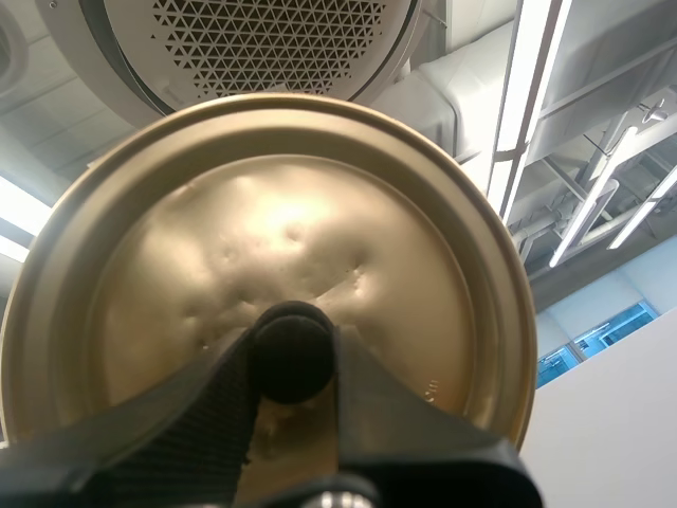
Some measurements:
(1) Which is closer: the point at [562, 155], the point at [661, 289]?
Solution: the point at [562, 155]
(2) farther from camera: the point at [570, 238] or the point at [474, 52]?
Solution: the point at [570, 238]
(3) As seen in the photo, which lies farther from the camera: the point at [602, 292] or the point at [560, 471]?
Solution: the point at [602, 292]
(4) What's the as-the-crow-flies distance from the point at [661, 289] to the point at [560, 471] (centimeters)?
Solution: 672 centimetres
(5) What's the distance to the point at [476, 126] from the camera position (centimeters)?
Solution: 253 centimetres
